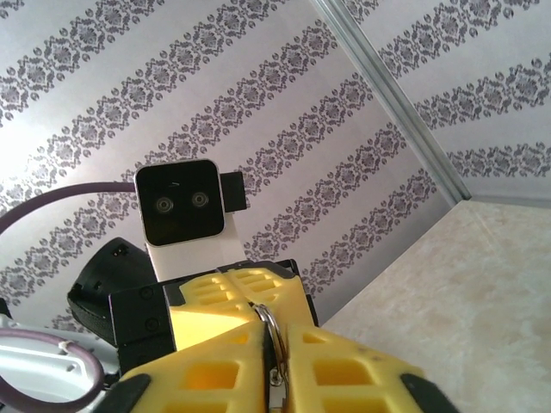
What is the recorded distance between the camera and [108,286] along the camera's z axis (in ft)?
0.747

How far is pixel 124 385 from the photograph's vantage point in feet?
0.200

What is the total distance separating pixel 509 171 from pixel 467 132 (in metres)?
0.105

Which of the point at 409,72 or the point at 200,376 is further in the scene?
the point at 409,72

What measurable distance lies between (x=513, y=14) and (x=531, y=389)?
1.494 ft

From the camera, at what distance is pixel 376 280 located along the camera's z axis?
72.9 cm

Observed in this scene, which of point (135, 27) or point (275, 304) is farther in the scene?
point (135, 27)

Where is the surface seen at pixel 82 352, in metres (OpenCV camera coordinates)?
(-0.166, 0.122, 0.287)

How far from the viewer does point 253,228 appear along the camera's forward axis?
0.733m

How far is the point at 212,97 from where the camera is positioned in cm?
69.0

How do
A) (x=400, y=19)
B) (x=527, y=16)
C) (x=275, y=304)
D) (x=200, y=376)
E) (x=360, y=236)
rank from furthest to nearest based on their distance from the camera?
(x=360, y=236) > (x=400, y=19) > (x=527, y=16) > (x=275, y=304) > (x=200, y=376)

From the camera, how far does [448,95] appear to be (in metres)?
0.629

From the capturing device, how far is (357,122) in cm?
75.0

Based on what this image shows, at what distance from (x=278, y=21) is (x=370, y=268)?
1.880ft

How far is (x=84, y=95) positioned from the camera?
64.7cm

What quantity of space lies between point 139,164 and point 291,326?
0.667 meters

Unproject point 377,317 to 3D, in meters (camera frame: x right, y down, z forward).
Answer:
(0.189, 0.200, 0.626)

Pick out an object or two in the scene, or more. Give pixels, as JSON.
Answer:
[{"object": "thin silver wire ring", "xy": [273, 323]}]
